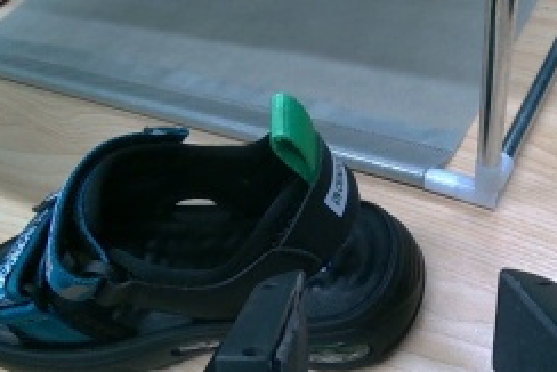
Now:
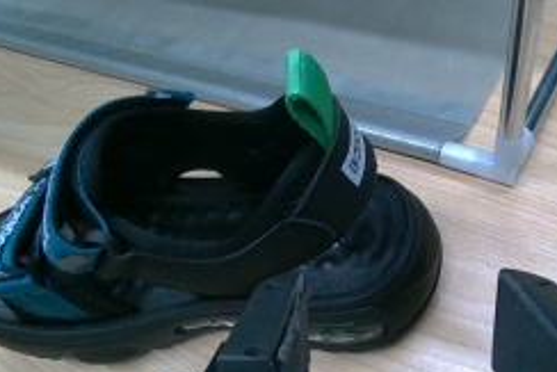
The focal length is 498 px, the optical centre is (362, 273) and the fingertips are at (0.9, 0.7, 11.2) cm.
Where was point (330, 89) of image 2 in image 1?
[313, 128]
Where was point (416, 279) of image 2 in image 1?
[400, 300]
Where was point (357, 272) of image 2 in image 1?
[344, 295]
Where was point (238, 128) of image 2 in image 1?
[230, 161]
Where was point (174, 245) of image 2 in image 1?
[169, 273]
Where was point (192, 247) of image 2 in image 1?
[187, 275]
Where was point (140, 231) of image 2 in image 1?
[137, 261]
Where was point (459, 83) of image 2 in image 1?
[443, 110]
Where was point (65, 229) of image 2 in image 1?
[66, 258]
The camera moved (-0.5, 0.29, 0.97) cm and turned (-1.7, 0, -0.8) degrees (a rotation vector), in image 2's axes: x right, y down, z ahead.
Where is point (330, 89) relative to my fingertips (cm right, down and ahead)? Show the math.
In image 1: (313, 128)
Lens distortion: small
Without the rotation = (313, 128) rotated by (1.7, 0, 0.8) degrees = (315, 111)
Parallax in y = 111 - 89 = 22 px
Pixels from centre = 111 - 273 = -162 px
Depth = (focal length · move down - pixels from centre · move ahead) / parallax = (498 · 0.29 - (-162) · 0.97) / 22 = (144.42 - (-157.14)) / 22 = 301.56 / 22 = 13.7 cm
Right of the camera = (x - centre x) · depth / focal length = (330 - 362) · 13.7 / 498 = -0.9 cm
Down from the camera = (y - centre y) · depth / focal length = (89 - 273) · 13.7 / 498 = -5.1 cm
Offset = (right, down, depth) - fingertips = (-0.9, -5.1, 13.7) - (0.9, 0.7, 11.2) = (-1.8, -5.8, 2.5) cm
Between the fingers? no
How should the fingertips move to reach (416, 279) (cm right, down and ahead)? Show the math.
In image 1: (400, 300)
Lens distortion: small
Without the rotation = (400, 300) rotated by (1.7, 0, 0.8) degrees = (400, 286)
Parallax in x = 400 - 416 = -16 px
Pixels from centre = 400 - 362 = 38 px
Depth = (focal length · move right - pixels from centre · move ahead) / parallax = (498 · (-0.5) - 38 · 0.97) / (-16) = (-249 - 36.86) / (-16) = -285.86 / (-16) = 17.9 cm
Right of the camera = (x - centre x) · depth / focal length = (416 - 362) · 17.9 / 498 = 1.9 cm
Down from the camera = (y - centre y) · depth / focal length = (279 - 273) · 17.9 / 498 = 0.2 cm
Offset = (right, down, depth) - fingertips = (1.9, 0.2, 17.9) - (0.9, 0.7, 11.2) = (1.0, -0.5, 6.7) cm
Between the fingers? no
